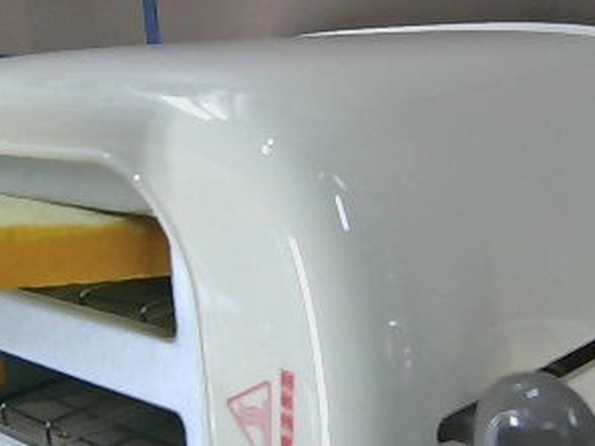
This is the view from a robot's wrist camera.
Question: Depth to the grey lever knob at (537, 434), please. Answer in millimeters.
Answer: Roughly 149 millimeters from the viewpoint.

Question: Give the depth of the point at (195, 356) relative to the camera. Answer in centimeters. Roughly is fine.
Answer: Somewhere near 19 centimeters.

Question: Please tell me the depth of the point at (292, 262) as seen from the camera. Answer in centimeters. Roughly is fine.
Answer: Close to 16 centimeters.

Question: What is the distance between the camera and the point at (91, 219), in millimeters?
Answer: Somewhere near 205 millimeters.

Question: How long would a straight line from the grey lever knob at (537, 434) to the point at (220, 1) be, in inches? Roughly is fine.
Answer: approx 12 inches

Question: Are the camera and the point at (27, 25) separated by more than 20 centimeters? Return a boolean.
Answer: true

